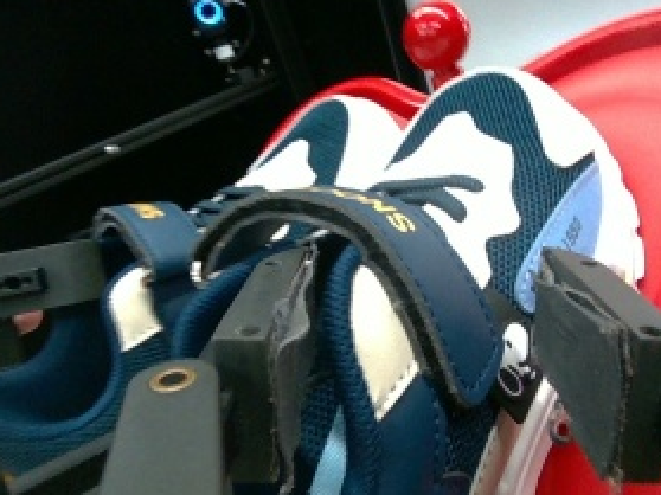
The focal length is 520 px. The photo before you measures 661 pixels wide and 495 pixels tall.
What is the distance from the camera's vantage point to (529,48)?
4.512 feet

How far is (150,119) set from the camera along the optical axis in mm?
1201

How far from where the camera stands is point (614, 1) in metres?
1.196

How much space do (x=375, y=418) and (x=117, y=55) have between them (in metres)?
1.224

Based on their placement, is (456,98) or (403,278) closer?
(403,278)

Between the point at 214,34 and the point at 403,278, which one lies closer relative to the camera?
the point at 403,278

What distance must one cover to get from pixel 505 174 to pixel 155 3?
1.224 metres

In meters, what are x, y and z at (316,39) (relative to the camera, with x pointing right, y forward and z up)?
(-0.034, 1.376, 0.549)

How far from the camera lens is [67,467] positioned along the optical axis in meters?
0.066

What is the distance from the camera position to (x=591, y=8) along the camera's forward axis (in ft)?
4.047

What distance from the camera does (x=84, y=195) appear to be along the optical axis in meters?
1.132

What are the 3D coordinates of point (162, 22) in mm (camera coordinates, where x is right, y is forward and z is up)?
(-369, 1190, 499)

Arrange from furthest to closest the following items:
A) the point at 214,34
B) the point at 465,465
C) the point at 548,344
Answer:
the point at 214,34 → the point at 465,465 → the point at 548,344

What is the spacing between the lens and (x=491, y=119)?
169mm

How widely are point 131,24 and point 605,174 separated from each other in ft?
3.971

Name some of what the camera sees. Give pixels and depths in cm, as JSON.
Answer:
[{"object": "red knob", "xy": [437, 31], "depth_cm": 23.6}]

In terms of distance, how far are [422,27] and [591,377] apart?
203 millimetres

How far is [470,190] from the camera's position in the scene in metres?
0.151
